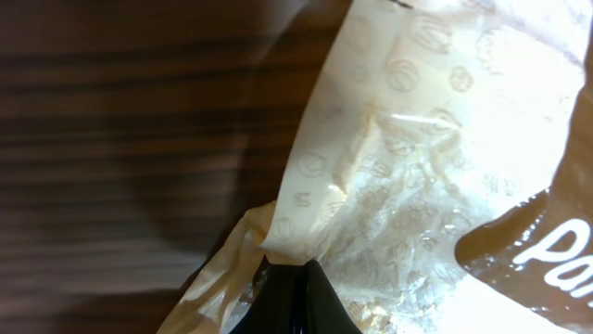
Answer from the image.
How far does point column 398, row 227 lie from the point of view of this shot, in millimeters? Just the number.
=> 88
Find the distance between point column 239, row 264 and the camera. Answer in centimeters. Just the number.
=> 8.7
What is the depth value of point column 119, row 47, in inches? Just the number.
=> 2.5
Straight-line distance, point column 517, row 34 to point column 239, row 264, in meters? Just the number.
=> 0.092
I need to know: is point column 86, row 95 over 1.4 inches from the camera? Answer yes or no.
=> yes
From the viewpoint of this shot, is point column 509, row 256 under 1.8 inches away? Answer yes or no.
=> no
